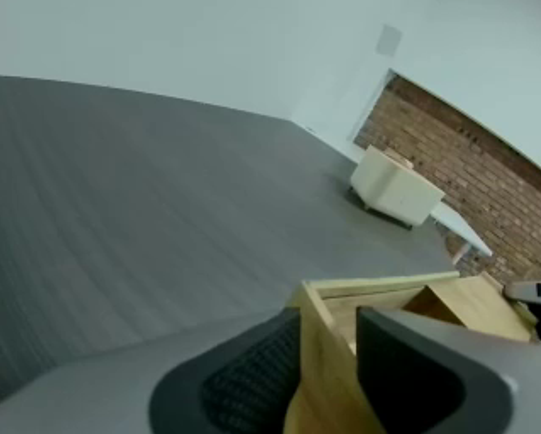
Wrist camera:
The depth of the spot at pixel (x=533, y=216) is 139.6 centimetres.
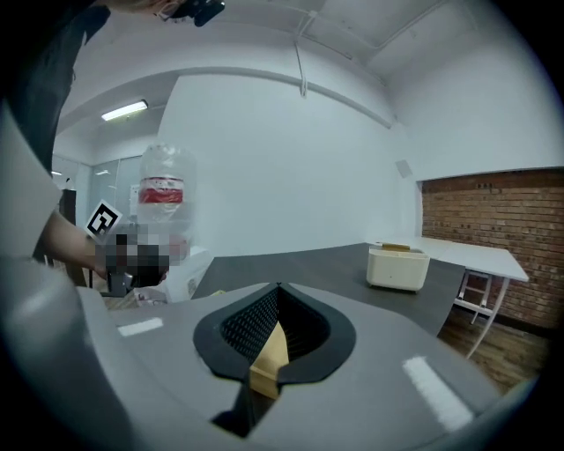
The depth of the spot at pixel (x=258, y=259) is 72.2 centimetres.
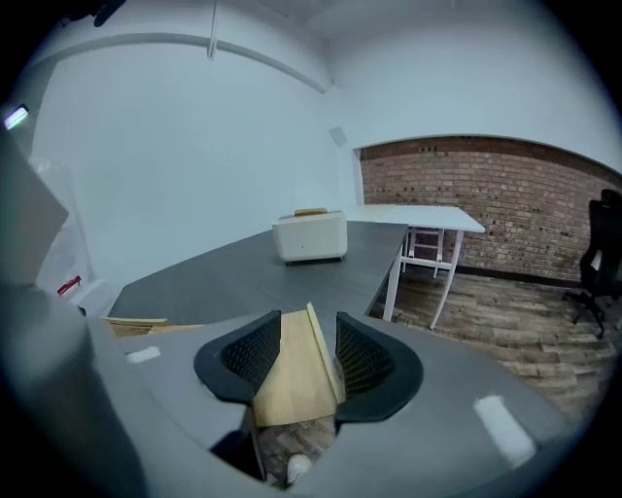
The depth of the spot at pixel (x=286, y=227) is 38.0 centimetres.
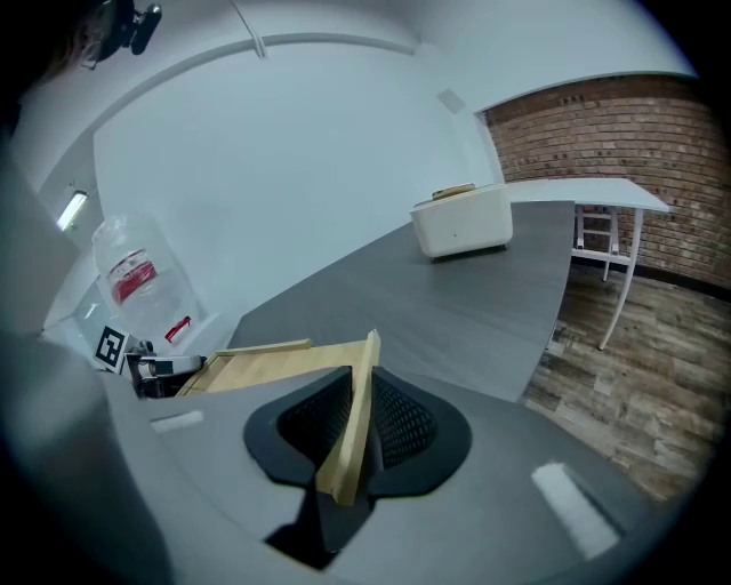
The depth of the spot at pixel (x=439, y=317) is 23.8 centimetres.
